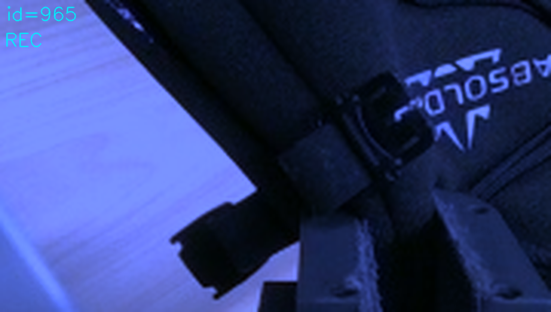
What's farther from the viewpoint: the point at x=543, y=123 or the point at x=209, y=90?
The point at x=543, y=123 is more distant.
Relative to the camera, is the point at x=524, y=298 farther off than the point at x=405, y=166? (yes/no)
no
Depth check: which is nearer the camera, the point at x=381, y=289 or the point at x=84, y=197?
Pretty sure it's the point at x=381, y=289.
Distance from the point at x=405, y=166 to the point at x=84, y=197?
It comes to 19.5 cm.
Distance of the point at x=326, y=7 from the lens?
That's 9.7 cm.
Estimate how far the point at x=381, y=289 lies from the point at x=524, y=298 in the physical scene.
Approximately 2.6 cm.
